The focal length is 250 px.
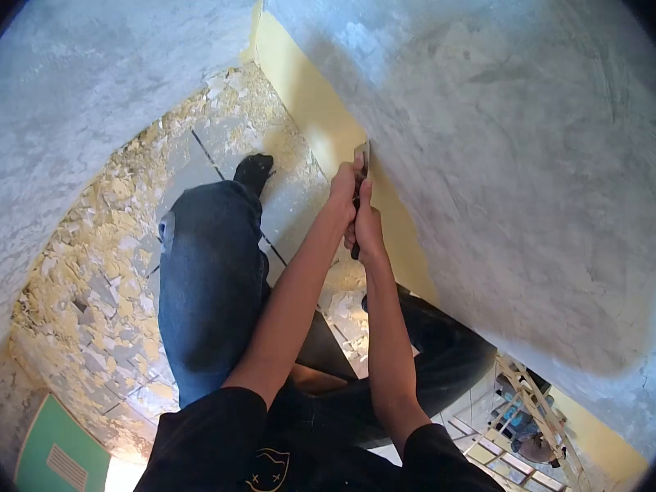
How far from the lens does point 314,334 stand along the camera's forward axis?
0.701 meters

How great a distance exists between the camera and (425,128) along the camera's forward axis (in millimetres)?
265

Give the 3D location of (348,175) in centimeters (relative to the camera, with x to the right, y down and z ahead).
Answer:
(3.3, -11.5, 40.0)

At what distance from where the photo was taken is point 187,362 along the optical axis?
0.763ft

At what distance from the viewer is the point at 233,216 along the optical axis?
9.64 inches

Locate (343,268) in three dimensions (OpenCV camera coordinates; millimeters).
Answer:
(51, 75, 861)

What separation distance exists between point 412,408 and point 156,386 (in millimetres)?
1012

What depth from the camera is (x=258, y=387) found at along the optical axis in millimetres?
254

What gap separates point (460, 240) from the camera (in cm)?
33.5

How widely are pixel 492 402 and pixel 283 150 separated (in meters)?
2.468

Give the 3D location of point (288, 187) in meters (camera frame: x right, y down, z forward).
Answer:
(-0.118, -0.176, 0.741)

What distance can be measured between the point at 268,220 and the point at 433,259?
49.6 cm

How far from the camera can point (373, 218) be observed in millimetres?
416

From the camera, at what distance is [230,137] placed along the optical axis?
652mm

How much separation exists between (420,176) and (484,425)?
9.219ft

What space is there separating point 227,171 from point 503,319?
0.756 m

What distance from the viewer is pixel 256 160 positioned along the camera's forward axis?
683 millimetres

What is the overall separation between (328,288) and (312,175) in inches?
15.01
